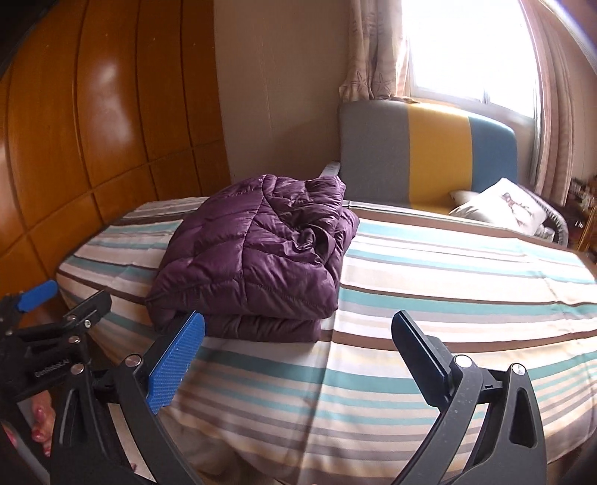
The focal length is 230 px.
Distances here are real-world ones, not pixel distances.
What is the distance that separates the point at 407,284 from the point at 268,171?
60.33 inches

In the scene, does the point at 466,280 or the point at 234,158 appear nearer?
the point at 466,280

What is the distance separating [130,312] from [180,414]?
8.64 inches

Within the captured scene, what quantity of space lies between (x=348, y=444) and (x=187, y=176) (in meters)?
1.538

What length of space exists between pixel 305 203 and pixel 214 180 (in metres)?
1.475

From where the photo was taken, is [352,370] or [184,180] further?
[184,180]

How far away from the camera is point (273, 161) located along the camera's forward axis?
5.291 feet

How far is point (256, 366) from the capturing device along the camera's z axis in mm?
235

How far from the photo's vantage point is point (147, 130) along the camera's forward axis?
3.043 ft

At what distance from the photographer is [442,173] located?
3.271 ft

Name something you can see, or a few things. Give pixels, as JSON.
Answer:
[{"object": "pillow", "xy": [504, 205]}]

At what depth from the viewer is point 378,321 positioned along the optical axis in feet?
0.919

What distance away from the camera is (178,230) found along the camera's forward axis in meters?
0.347

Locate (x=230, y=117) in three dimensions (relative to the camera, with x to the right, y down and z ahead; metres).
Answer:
(-0.536, -1.017, 1.513)

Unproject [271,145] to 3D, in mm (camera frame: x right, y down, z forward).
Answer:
(-204, -754, 1549)

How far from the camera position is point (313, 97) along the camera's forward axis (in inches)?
50.03

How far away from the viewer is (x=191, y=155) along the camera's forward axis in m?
1.314

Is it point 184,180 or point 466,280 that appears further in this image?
point 184,180
